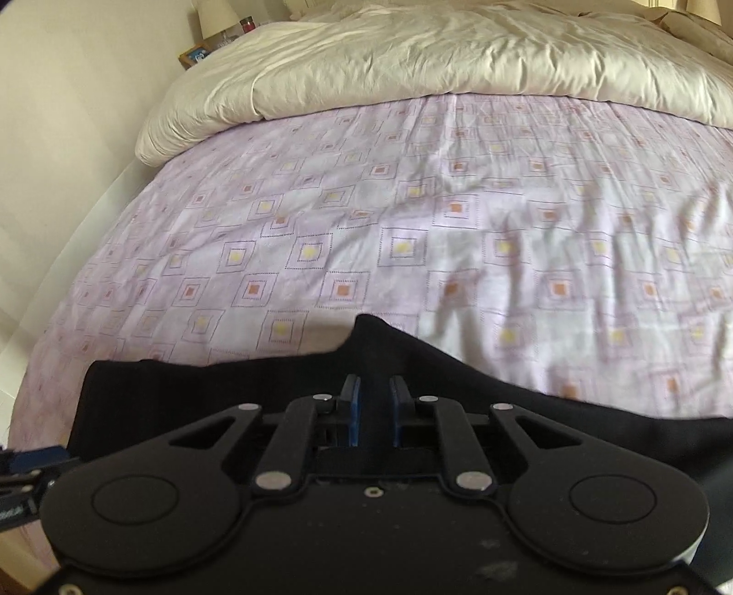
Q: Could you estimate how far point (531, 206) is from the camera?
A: Somewhere near 0.286 m.
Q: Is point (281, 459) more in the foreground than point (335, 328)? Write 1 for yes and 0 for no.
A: 1
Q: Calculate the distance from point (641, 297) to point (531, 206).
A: Best guess: 0.131 m.
